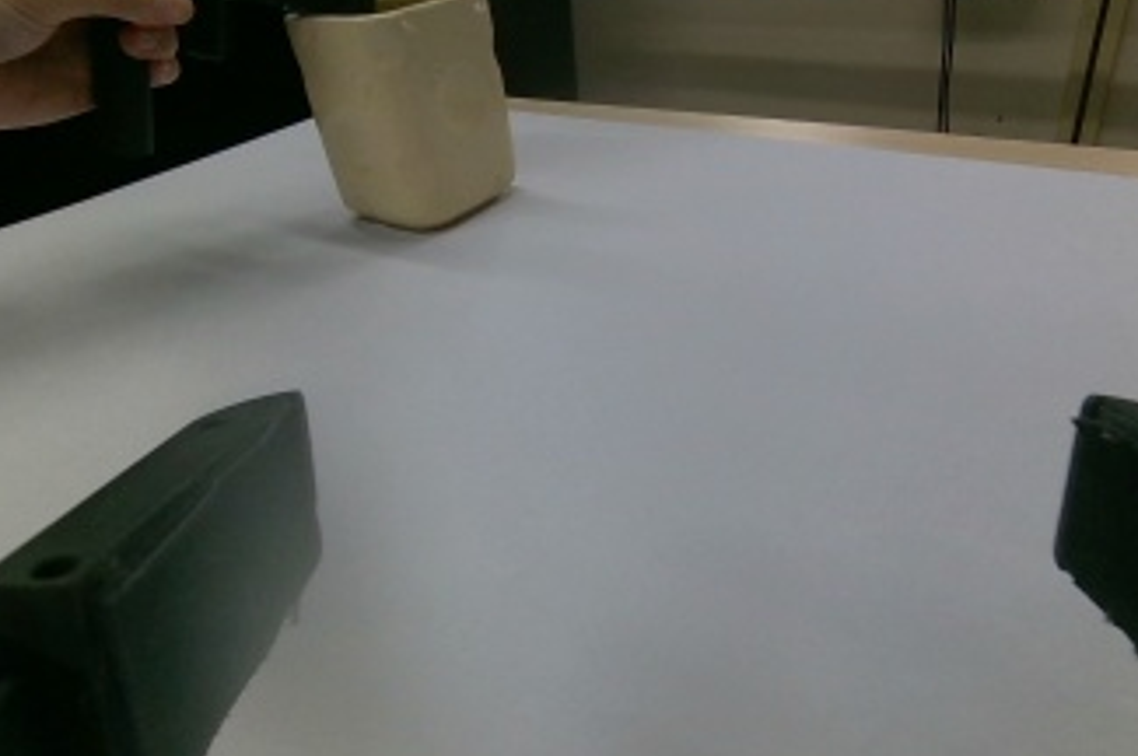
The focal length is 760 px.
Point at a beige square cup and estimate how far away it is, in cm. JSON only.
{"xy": [400, 78], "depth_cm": 35.9}
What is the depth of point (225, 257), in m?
0.410
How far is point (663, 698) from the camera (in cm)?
16.7
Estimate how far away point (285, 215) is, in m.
0.452
